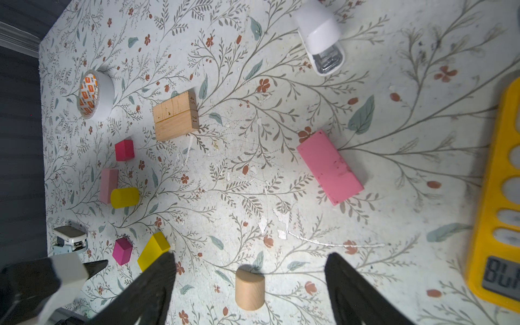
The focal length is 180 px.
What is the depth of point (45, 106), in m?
0.528
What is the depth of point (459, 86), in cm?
13.6
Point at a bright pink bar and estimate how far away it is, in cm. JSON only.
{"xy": [329, 167], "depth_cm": 16.2}
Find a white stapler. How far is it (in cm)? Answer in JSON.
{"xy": [320, 39], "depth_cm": 14.0}
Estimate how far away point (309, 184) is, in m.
0.185
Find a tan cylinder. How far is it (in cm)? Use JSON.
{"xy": [250, 288], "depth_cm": 19.6}
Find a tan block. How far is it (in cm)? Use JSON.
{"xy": [176, 118], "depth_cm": 25.5}
